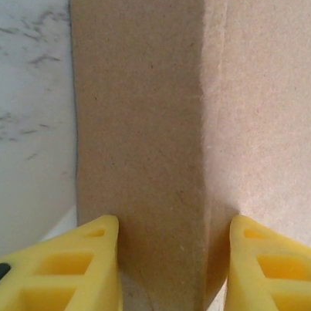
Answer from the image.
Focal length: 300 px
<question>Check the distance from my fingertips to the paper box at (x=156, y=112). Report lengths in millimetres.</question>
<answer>I'd put it at 42 mm.</answer>
